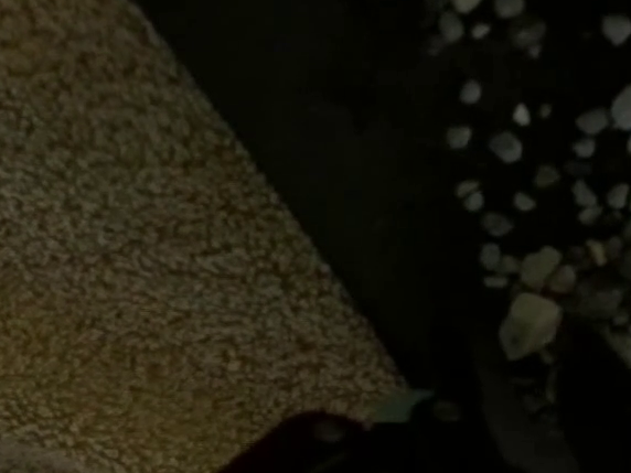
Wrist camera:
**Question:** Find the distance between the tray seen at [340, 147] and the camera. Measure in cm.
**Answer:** Its depth is about 16.6 cm.

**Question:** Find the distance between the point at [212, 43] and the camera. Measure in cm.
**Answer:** Its depth is about 16.3 cm.

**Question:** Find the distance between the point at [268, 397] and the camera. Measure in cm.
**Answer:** Its depth is about 19.2 cm.

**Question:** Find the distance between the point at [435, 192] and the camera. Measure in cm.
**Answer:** Its depth is about 16.5 cm.

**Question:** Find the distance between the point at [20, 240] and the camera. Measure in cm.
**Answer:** Its depth is about 18.6 cm.

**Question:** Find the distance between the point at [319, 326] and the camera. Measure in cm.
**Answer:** Its depth is about 18.4 cm.

